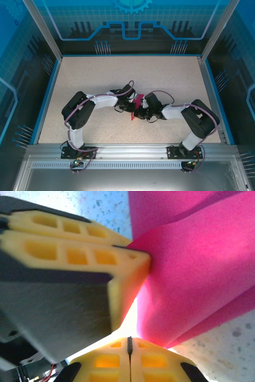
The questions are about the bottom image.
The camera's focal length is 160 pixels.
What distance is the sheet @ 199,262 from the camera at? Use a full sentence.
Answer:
Relative to the camera, the sheet @ 199,262 sits at a depth of 6.0cm.
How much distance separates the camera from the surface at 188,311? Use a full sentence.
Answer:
The camera is separated from the surface at 188,311 by 7.0cm.
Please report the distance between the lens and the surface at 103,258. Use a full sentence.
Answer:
The camera is separated from the surface at 103,258 by 6.8cm.
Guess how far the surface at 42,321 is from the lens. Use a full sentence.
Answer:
The surface at 42,321 appears at a camera distance of 5.2cm.
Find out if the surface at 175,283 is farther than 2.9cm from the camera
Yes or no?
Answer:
Yes
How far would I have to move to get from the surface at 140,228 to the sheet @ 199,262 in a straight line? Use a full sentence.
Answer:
Measured point to point, the surface at 140,228 and the sheet @ 199,262 are 4.0cm apart.
